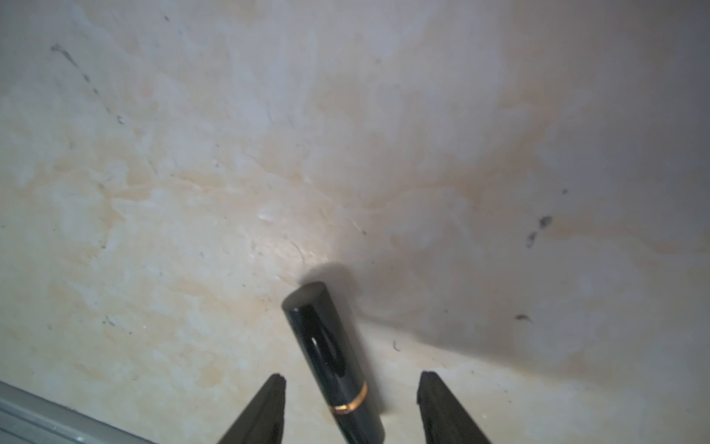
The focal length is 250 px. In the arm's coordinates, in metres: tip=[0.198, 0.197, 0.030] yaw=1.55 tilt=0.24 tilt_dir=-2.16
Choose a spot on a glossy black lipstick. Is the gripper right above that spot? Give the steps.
Glossy black lipstick: pixel (330, 353)
Where the gripper would land: (357, 357)
Gap right in the picture ~ -0.010 m
Gap up in the picture ~ 0.006 m
Picture right, in the arm's axes = (cos(yaw), sin(yaw)) = (cos(1.55), sin(1.55)) = (0.021, 1.000)
Picture up, in the arm's axes = (-sin(yaw), cos(yaw)) = (-1.000, 0.021)
Move = gap right * picture right + gap up * picture up = -0.010 * (0.021, 1.000) + 0.006 * (-1.000, 0.021) = (-0.006, -0.010) m
New position = tip + move = (0.198, 0.197) + (-0.006, -0.010) = (0.192, 0.187) m
Distance to move = sqrt((-0.006)**2 + (-0.010)**2) = 0.012 m
Lined up (within 0.02 m)? 0.012 < 0.02, so yes
